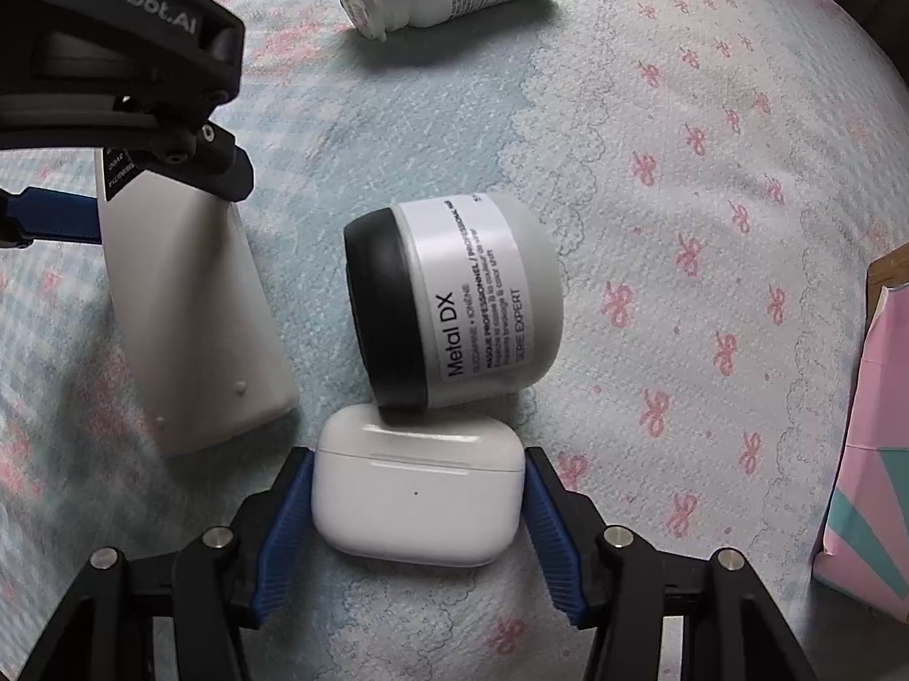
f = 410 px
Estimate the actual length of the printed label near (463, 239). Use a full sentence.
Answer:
The span of the printed label near (463, 239) along its longest direction is 4.2 centimeters.
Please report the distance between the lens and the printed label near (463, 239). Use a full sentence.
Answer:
Measured from the camera, the printed label near (463, 239) is 8.5 centimeters away.
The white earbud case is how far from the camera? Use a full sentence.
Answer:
From the lens, the white earbud case is about 10.0 centimeters away.
